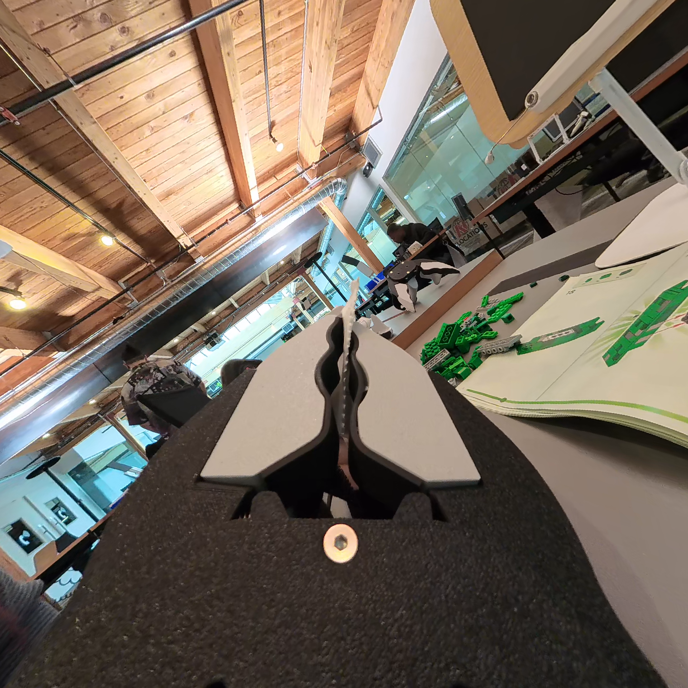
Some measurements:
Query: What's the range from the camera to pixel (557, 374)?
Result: 19.1 centimeters
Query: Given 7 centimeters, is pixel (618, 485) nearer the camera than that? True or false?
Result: false
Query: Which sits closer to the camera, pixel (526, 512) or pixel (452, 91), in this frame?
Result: pixel (526, 512)
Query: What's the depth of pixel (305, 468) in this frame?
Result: 6.8 centimeters
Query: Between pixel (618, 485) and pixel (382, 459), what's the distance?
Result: 11.8 centimeters
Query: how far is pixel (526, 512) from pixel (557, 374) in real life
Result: 17.0 centimeters
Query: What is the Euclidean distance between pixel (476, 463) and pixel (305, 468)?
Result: 4.0 centimeters
